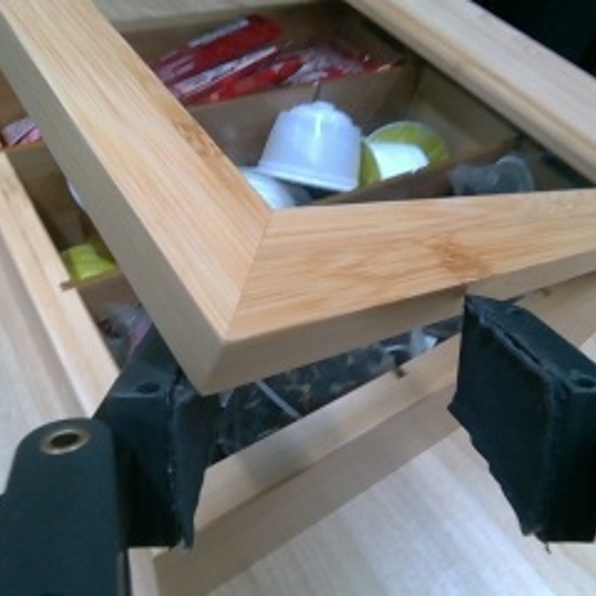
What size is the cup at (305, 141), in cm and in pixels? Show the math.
True size ≈ 3.9 cm
Opposite edges: (270, 133), (358, 153)
Size in the image = √((358 - 270)² + (153 - 133)²) = 90 px
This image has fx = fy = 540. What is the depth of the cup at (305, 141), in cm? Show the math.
Depth = focal length × true size / size in the image = 540 × 3.9 / 90 = 23.4 cm
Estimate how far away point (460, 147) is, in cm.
27.4
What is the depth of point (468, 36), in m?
0.50
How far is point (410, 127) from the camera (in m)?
0.27
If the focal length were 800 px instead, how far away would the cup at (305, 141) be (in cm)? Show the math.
Depth = focal length × true size / size in the image = 800 × 3.9 / 90 = 34.7 cm
